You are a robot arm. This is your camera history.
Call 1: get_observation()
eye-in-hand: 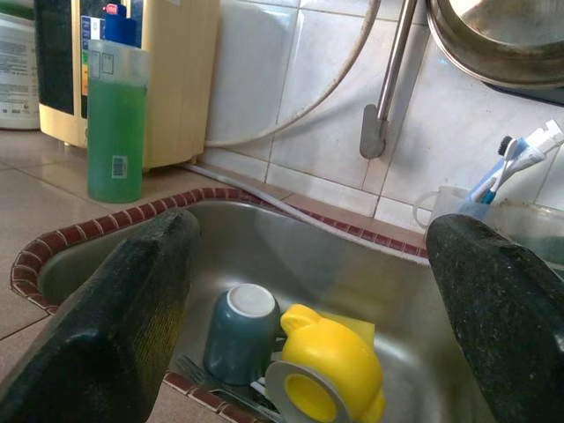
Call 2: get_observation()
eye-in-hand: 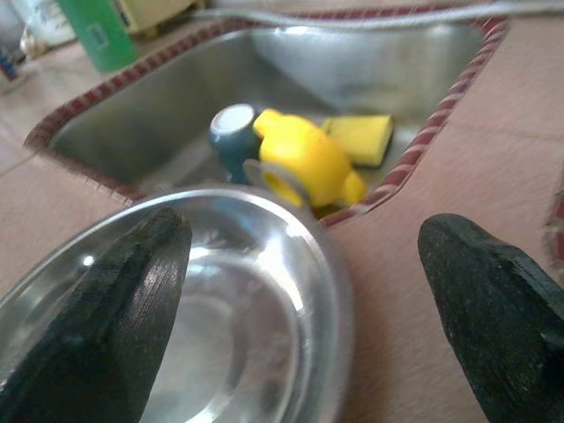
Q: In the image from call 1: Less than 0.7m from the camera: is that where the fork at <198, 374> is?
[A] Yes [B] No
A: A
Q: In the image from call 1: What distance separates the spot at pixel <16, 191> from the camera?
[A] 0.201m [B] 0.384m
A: B
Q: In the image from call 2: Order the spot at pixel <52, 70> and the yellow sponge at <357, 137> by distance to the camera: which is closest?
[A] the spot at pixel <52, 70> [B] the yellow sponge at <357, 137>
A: B
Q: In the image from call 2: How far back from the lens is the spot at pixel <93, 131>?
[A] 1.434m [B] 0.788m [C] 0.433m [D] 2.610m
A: C
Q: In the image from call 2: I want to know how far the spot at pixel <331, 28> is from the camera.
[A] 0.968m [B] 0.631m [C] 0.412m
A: C
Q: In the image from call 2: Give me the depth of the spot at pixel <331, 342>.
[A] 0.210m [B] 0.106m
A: B
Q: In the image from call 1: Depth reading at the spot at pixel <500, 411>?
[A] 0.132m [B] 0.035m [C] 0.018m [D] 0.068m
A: D
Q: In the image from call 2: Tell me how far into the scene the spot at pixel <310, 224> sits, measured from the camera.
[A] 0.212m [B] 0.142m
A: B
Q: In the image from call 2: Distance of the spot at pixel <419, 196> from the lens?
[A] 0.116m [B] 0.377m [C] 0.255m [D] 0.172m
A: D
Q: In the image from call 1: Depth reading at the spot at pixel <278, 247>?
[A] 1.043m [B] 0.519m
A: B
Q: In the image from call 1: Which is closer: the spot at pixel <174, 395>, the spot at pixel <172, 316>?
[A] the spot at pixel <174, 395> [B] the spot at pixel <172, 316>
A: B
